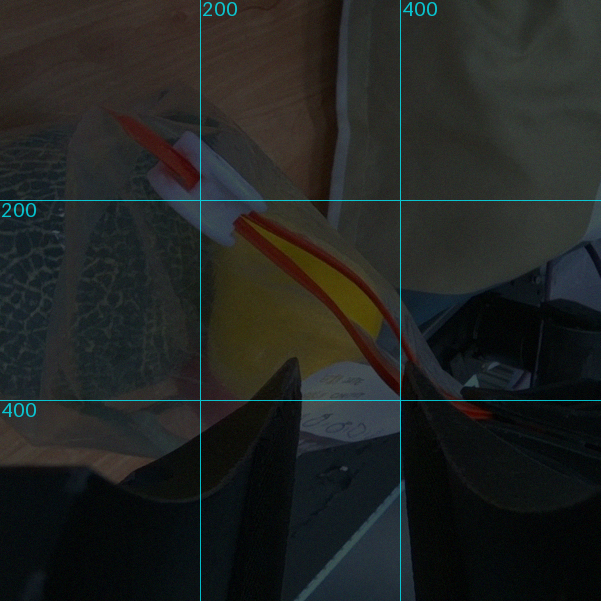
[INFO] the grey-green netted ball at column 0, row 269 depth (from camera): 17.5 cm
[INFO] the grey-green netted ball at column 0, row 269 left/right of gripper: Left
